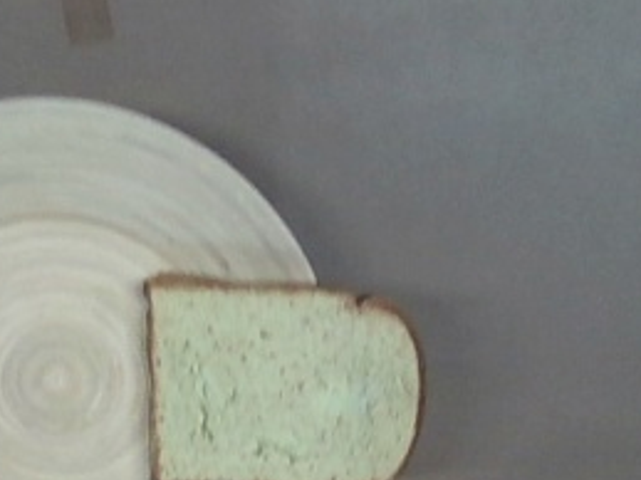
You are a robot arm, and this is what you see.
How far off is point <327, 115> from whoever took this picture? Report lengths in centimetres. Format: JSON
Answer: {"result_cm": 53.3}
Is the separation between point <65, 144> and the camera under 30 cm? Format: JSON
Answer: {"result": false}
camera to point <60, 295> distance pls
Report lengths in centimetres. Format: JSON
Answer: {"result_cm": 50.9}
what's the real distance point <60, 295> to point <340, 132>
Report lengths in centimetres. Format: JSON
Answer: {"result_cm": 17.4}
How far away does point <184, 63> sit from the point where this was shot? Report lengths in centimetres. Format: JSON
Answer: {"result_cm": 52.2}
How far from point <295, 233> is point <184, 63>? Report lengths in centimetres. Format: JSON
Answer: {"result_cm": 10.8}
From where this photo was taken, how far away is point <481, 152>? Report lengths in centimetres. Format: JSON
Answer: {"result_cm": 54.4}
